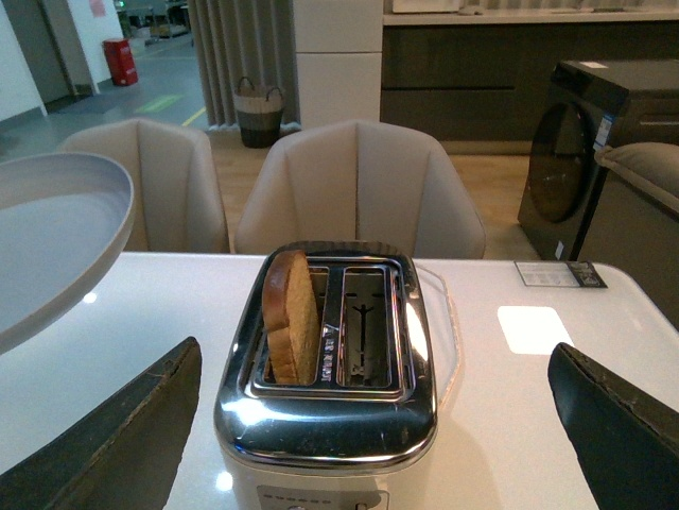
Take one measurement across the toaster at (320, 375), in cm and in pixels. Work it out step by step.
True span ~ 14.9 cm
Edge pixels: (223, 375), (433, 375)
Span in pixels = 433 - 223 = 210 px
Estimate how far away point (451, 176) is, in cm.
86.0
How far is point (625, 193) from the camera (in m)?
1.445
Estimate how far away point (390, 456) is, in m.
0.249
